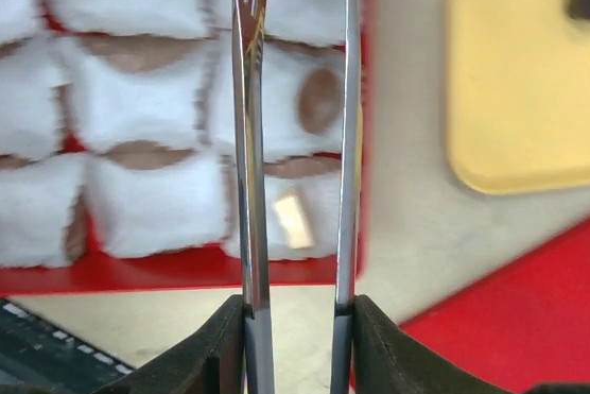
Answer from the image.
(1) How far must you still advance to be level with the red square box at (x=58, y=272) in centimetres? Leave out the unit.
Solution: 8.8
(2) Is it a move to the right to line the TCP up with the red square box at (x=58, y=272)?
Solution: no
